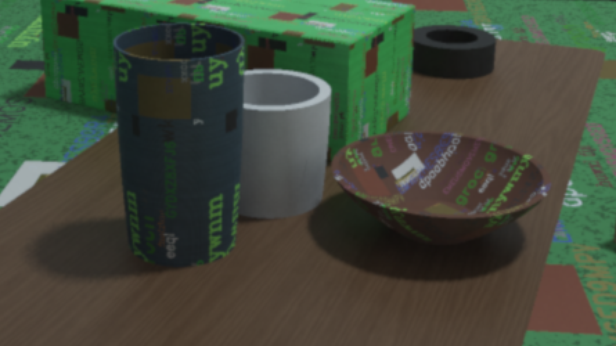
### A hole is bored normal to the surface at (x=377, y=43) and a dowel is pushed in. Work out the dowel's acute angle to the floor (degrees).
0

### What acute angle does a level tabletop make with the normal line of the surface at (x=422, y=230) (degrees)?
47

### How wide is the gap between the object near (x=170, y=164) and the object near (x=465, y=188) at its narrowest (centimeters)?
3.9

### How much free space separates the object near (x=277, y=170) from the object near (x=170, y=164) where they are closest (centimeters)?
0.7

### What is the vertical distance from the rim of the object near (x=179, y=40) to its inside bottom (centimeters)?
8.1

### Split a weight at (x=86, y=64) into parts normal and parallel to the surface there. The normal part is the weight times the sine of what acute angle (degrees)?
0

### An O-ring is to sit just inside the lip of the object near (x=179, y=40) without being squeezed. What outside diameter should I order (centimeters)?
4.9

